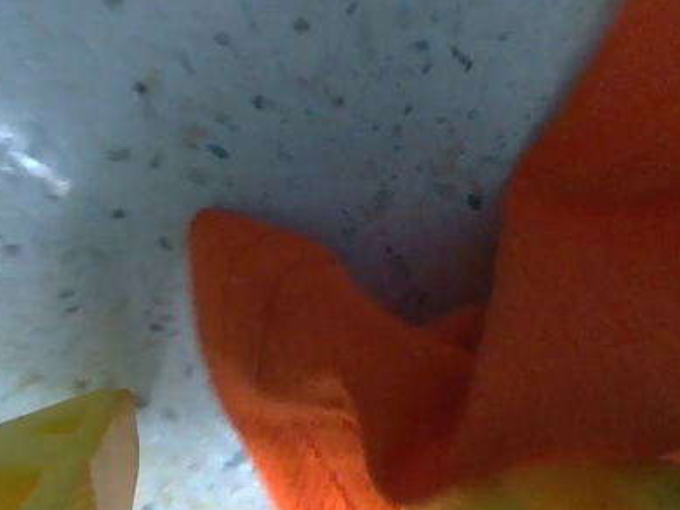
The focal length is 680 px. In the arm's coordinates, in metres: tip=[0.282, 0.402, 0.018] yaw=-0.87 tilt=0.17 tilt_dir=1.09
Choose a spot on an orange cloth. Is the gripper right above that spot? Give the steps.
Orange cloth: at (640, 329)
Where the gripper would land: (265, 423)
Offset right in the image ≈ 0.040 m
Offset up in the image ≈ 0.024 m
Image right, in the arm's axes = (cos(yaw), sin(yaw)) = (cos(-0.87), sin(-0.87)) = (0.645, -0.764)
Image up, in the arm's axes = (-sin(yaw), cos(yaw)) = (0.764, 0.645)
Move = offset right × image right + offset up × image up = 0.040 × (0.645, -0.764) + 0.024 × (0.764, 0.645) = (0.044, -0.015) m
Target = tip + move = (0.282, 0.402) + (0.044, -0.015) = (0.326, 0.387) m
Distance to move = √(0.044² + (-0.015)²) = 0.046 m
Lined up (within 0.02 m)? 0.046 ≥ 0.02, so no
